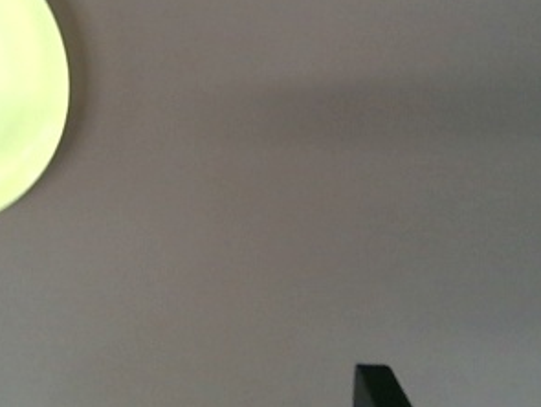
Is the camera more than 700 mm away from the spot at pixel (x=259, y=299)? (Y/N) Answer: N
Is the camera more than 300 mm away from the spot at pixel (x=132, y=101)? (Y/N) Answer: Y
Is the camera more than 800 mm away from the spot at pixel (x=235, y=121)? (Y/N) Answer: N
Is the camera more than 250 mm away from the spot at pixel (x=518, y=336)? (Y/N) Answer: Y
Is the camera more than 500 mm away from the spot at pixel (x=347, y=11)? (Y/N) Answer: N
